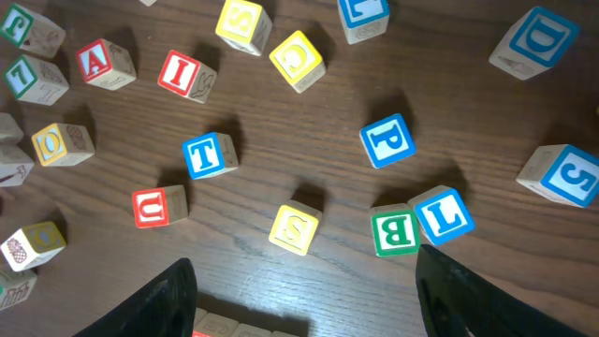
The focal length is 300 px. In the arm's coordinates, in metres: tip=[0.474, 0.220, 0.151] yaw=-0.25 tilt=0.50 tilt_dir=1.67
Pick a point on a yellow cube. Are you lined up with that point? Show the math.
Yellow cube: at (298, 216)
Spot straight below the gripper: (332, 217)
Error right in the picture ≈ -0.023 m
Error up in the picture ≈ 0.004 m
Picture right, in the arm's axes = (cos(yaw), sin(yaw)) = (cos(-0.25), sin(-0.25)) = (0.969, -0.247)
Picture up, in the arm's axes = (-sin(yaw), cos(yaw)) = (0.247, 0.969)
Move = error right × picture right + error up × picture up = -0.023 × (0.969, -0.247) + 0.004 × (0.247, 0.969) = (-0.021, 0.010) m
New position = tip + move = (0.474, 0.220) + (-0.021, 0.010) = (0.453, 0.230) m
Distance to move = √((-0.021)² + 0.010²) = 0.023 m
Lined up (within 0.02 m)? 0.023 ≥ 0.02, so no
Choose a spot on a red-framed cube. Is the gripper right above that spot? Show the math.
Red-framed cube: at (188, 78)
Spot straight below the gripper: (332, 217)
Error right in the picture ≈ -0.109 m
Error up in the picture ≈ 0.109 m
Picture right, in the arm's axes = (cos(yaw), sin(yaw)) = (cos(-0.25), sin(-0.25)) = (0.969, -0.247)
Picture up, in the arm's axes = (-sin(yaw), cos(yaw)) = (0.247, 0.969)
Move = error right × picture right + error up × picture up = -0.109 × (0.969, -0.247) + 0.109 × (0.247, 0.969) = (-0.079, 0.133) m
New position = tip + move = (0.474, 0.220) + (-0.079, 0.133) = (0.395, 0.353) m
Distance to move = √((-0.079)² + 0.133²) = 0.155 m
Lined up (within 0.02 m)? 0.155 ≥ 0.02, so no
